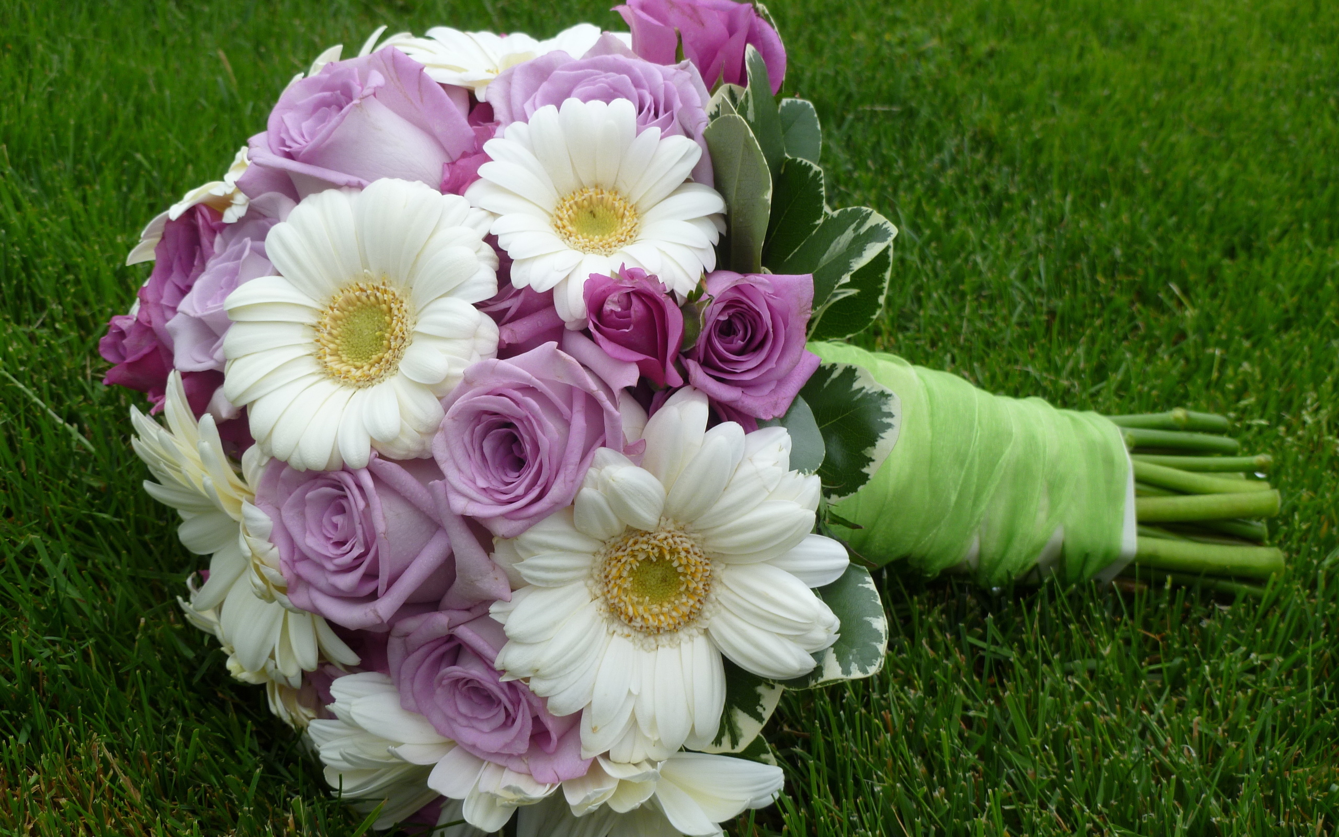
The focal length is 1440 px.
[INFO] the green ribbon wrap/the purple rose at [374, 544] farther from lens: green ribbon wrap
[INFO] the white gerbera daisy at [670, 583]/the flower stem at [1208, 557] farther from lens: flower stem
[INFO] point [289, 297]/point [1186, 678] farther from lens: point [1186, 678]
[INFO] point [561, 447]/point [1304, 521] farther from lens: point [1304, 521]
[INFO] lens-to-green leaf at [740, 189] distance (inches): 14.8
